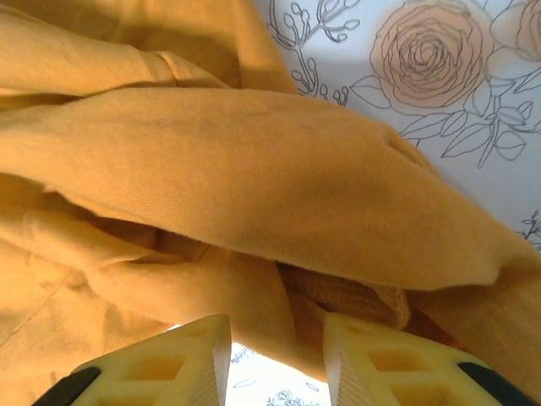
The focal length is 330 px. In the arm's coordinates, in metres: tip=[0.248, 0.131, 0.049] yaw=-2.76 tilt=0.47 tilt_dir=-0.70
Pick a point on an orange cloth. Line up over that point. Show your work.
Orange cloth: pixel (161, 185)
Spot straight below the gripper: (284, 315)
Offset right in the image ~ -0.028 m
Offset up in the image ~ 0.040 m
Image right, in the arm's axes = (cos(yaw), sin(yaw)) = (cos(-2.76), sin(-2.76)) = (-0.928, -0.372)
Image up, in the arm's axes = (-sin(yaw), cos(yaw)) = (0.372, -0.928)
Move = offset right * image right + offset up * image up = -0.028 * (-0.928, -0.372) + 0.040 * (0.372, -0.928) = (0.041, -0.027) m
Target = tip + move = (0.248, 0.131) + (0.041, -0.027) = (0.289, 0.104) m
Length of the move = sqrt(0.041**2 + (-0.027)**2) = 0.049 m
Lined up before the move (within 0.02 m)? 0.049 >= 0.02, so no
